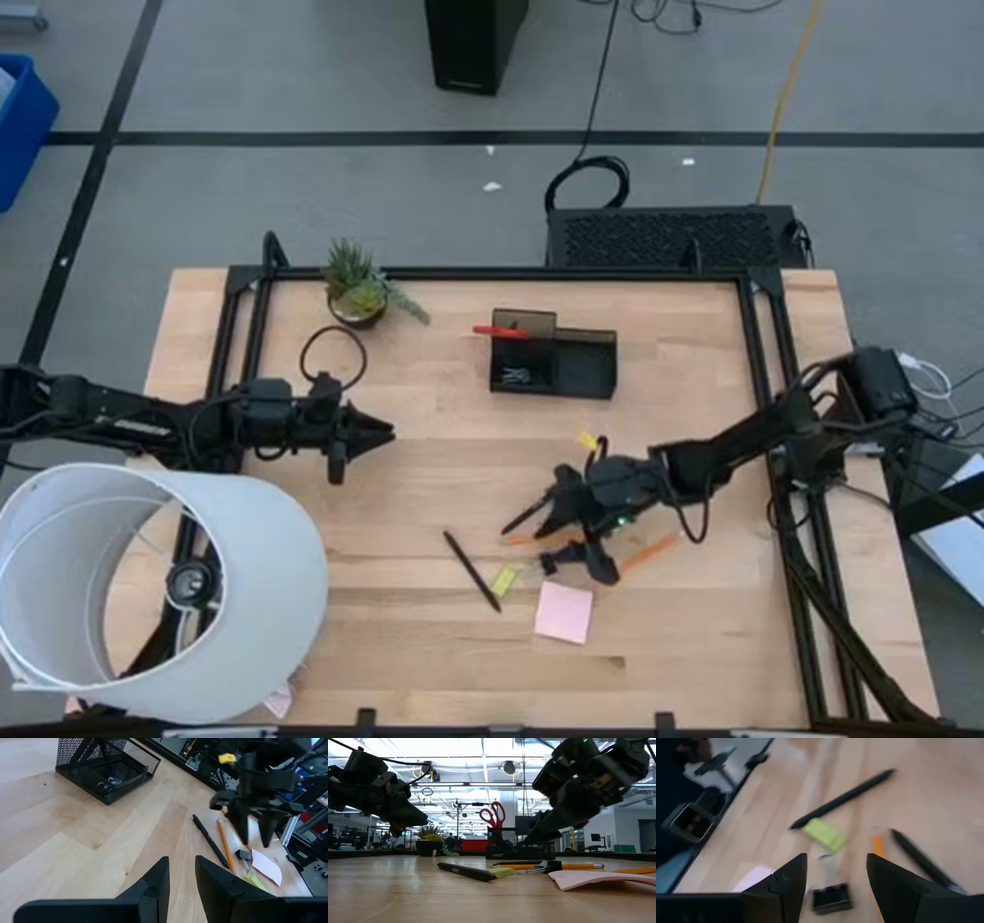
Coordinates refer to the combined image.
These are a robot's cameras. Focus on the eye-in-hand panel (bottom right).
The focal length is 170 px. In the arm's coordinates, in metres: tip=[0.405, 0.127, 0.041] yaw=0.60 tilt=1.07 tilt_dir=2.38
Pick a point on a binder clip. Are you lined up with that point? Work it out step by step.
Binder clip: pixel (829, 895)
Going straight down, the gripper lands at: (852, 885)
Gap right in the image ≈ -0.019 m
Gap up in the image ≈ -0.010 m
Image right, in the arm's axes = (cos(yaw), sin(yaw)) = (cos(0.60), sin(0.60)) = (0.825, 0.565)
Image up, in the arm's axes = (-sin(yaw), cos(yaw)) = (-0.565, 0.825)
Move = gap right × image right + gap up × image up = -0.019 × (0.825, 0.565) + (-0.010) × (-0.565, 0.825) = (-0.010, -0.019) m
Target = tip + move = (0.405, 0.127) + (-0.010, -0.019) = (0.395, 0.108) m
Distance to move = √((-0.010)² + (-0.019)²) = 0.021 m
Lined up (within 0.02 m)? 0.021 ≥ 0.02, so no
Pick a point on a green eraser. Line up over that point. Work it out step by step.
Green eraser: pixel (824, 834)
Going straight down, the gripper lands at: (852, 885)
Gap right in the image ≈ -0.023 m
Gap up in the image ≈ 0.056 m
Image right, in the arm's axes = (cos(yaw), sin(yaw)) = (cos(0.60), sin(0.60)) = (0.825, 0.565)
Image up, in the arm's axes = (-sin(yaw), cos(yaw)) = (-0.565, 0.825)
Move = gap right × image right + gap up × image up = -0.023 × (0.825, 0.565) + 0.056 × (-0.565, 0.825) = (-0.051, 0.033) m
Target = tip + move = (0.405, 0.127) + (-0.051, 0.033) = (0.354, 0.160) m
Distance to move = √((-0.051)² + 0.033²) = 0.061 m
Lined up before the move (within 0.02 m)? 0.061 ≥ 0.02, so no
